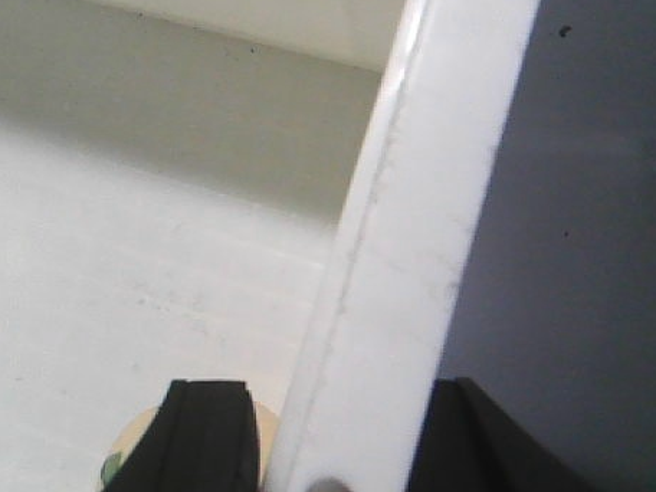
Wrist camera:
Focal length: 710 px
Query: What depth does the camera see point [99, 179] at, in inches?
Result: approx. 13.1 in
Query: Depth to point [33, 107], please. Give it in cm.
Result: approx. 34.4 cm
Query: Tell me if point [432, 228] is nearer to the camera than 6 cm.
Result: no
